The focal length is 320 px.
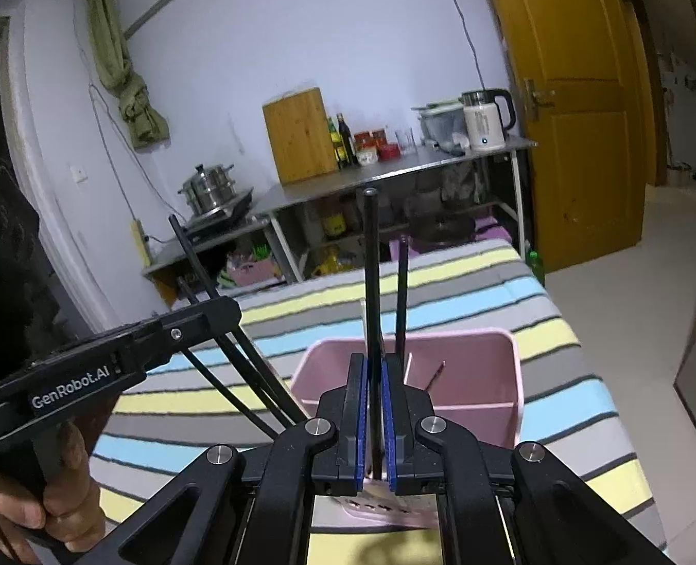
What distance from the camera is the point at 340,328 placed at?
0.472m

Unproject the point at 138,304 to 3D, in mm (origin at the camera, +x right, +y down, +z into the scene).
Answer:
(-1007, 104, 1278)

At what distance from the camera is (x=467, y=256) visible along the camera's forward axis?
529 millimetres

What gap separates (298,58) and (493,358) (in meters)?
1.620

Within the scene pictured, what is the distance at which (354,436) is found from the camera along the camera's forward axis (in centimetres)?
7.5

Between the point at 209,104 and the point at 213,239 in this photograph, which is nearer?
the point at 213,239

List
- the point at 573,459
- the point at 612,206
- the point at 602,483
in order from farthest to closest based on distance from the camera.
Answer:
the point at 612,206 > the point at 573,459 > the point at 602,483

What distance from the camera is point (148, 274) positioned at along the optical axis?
1.339 meters

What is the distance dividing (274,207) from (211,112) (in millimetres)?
776

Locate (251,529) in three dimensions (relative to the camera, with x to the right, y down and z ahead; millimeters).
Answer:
(-20, 48, 46)

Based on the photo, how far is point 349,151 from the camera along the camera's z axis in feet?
4.774

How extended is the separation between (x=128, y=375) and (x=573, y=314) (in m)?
1.510

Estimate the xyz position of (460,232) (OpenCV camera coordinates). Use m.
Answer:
(0.478, -0.213, 1.277)

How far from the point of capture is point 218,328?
14.6 centimetres

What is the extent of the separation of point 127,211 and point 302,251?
932 mm

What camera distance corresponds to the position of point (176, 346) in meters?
0.124

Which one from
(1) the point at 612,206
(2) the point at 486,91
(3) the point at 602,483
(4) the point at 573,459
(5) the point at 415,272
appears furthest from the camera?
(1) the point at 612,206

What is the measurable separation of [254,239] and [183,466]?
3.645ft

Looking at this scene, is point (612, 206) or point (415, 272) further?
point (612, 206)

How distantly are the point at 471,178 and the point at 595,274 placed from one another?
83.6 centimetres

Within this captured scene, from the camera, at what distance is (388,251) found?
1557mm

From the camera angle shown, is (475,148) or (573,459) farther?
(475,148)

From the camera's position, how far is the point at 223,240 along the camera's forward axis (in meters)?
1.244
